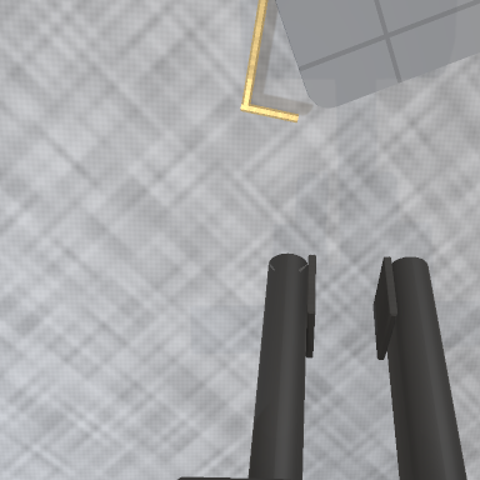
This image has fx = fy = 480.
TCP lateral offset to the hex key located at column 251, row 73 (cm; use signs: + is right) = -3.3
distance, fingertips to the surface at column 245, row 211 (cm) = 8.4
fingertip distance (the surface at column 29, row 311) (cm) = 14.8
